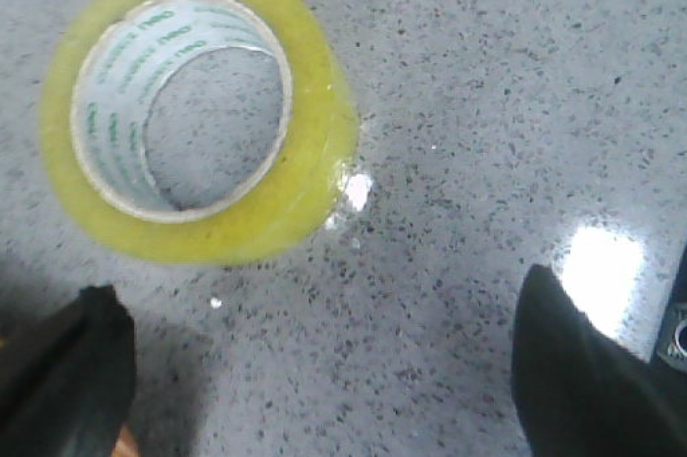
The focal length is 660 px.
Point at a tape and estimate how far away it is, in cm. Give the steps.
Location: (181, 8)
Opposite edges: (40, 109), (353, 109)
Span in the image = 353 − 40 = 313 px
True span ≈ 11.4 cm
Depth = focal length × true span / span in the image = 660 × 11.4 / 313 = 24.0 cm
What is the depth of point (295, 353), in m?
0.26
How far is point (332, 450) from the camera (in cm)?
24.8
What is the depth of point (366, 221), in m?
0.26
